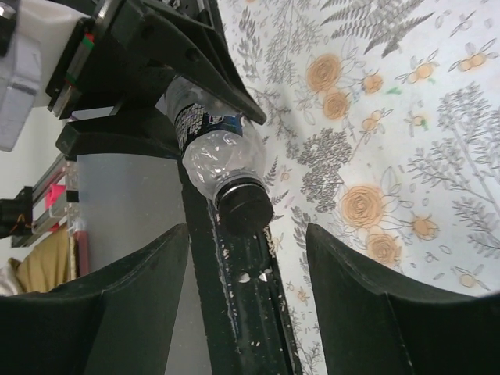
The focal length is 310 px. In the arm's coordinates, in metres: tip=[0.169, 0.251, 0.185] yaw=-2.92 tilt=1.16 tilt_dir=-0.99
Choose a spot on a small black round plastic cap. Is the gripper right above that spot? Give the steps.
Small black round plastic cap: at (245, 207)
Spot straight below the gripper: (368, 234)
Offset right in the image ≈ -0.010 m
Offset up in the image ≈ 0.013 m
Image right, in the arm's axes = (cos(yaw), sin(yaw)) = (cos(-2.92), sin(-2.92)) = (-0.976, -0.220)
Image up, in the arm's axes = (-sin(yaw), cos(yaw)) = (0.220, -0.976)
Move = offset right × image right + offset up × image up = -0.010 × (-0.976, -0.220) + 0.013 × (0.220, -0.976) = (0.013, -0.010) m
Goal = tip + move = (0.169, 0.251) + (0.013, -0.010) = (0.182, 0.241) m
Length of the move = √(0.013² + (-0.010)²) = 0.016 m
Lined up (within 0.02 m)? 0.016 < 0.02, so yes
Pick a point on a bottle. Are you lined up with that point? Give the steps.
Bottle: at (223, 151)
Spot straight below the gripper: (368, 234)
Offset right in the image ≈ -0.027 m
Offset up in the image ≈ 0.047 m
Image right, in the arm's axes = (cos(yaw), sin(yaw)) = (cos(-2.92), sin(-2.92)) = (-0.976, -0.220)
Image up, in the arm's axes = (-sin(yaw), cos(yaw)) = (0.220, -0.976)
Move = offset right × image right + offset up × image up = -0.027 × (-0.976, -0.220) + 0.047 × (0.220, -0.976) = (0.037, -0.040) m
Goal = tip + move = (0.169, 0.251) + (0.037, -0.040) = (0.206, 0.211) m
Length of the move = √(0.037² + (-0.040)²) = 0.054 m
Lined up (within 0.02 m)? 0.054 ≥ 0.02, so no
